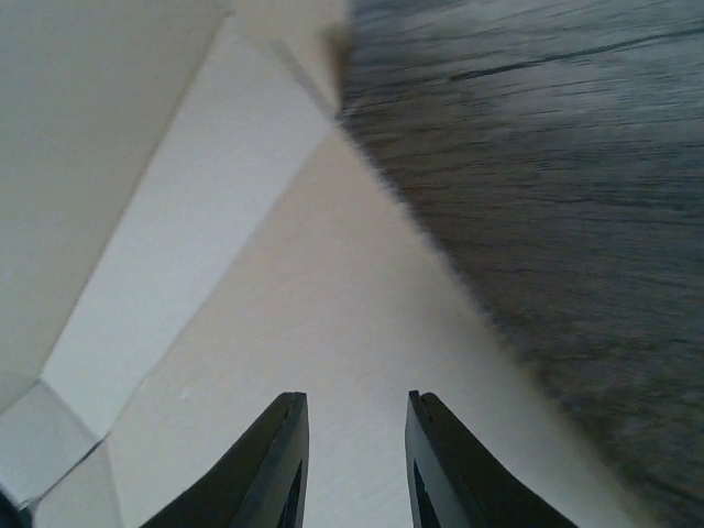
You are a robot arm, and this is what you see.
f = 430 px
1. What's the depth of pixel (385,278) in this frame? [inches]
5.8 in
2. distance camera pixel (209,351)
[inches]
8.2 in
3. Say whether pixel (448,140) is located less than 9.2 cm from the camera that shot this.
Nope
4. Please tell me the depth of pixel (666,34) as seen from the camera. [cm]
10.2 cm
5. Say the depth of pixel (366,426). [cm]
14.7 cm
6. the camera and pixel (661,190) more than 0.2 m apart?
Nope
